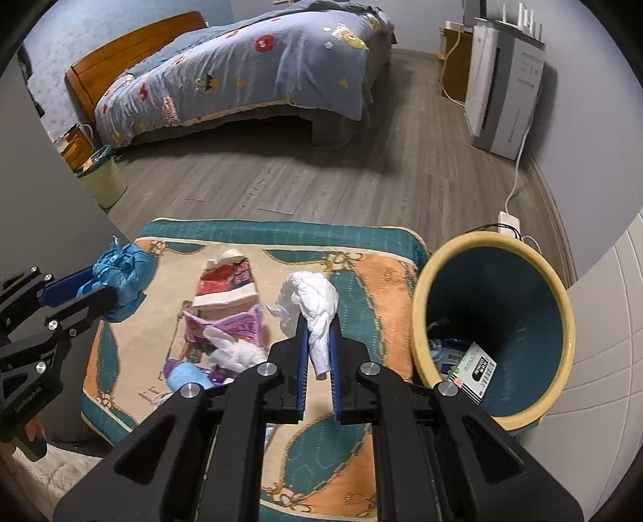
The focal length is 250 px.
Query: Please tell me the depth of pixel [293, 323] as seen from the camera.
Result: Around 0.146 meters.
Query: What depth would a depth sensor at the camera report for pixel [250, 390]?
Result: Around 0.069 meters.
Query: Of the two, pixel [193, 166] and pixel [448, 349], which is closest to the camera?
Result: Pixel [448, 349].
